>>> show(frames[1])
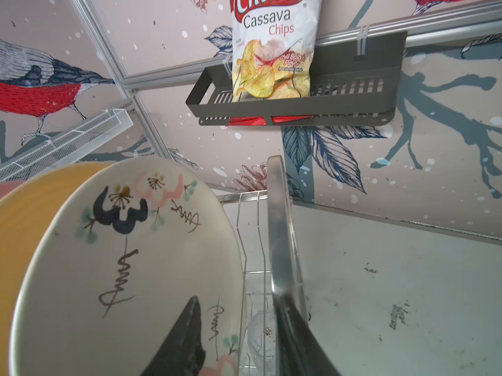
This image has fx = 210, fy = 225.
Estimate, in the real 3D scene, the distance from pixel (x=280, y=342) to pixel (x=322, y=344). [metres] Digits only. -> 0.425
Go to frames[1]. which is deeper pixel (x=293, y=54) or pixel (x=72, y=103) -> pixel (x=72, y=103)
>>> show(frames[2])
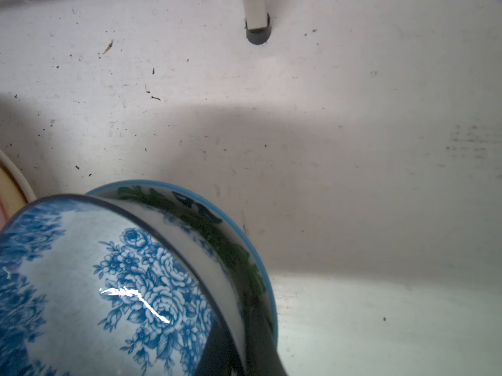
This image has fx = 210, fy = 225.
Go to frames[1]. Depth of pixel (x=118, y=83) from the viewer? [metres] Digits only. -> 0.719
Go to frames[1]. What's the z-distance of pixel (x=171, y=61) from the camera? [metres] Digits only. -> 0.611
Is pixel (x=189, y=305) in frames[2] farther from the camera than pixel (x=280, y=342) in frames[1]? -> yep
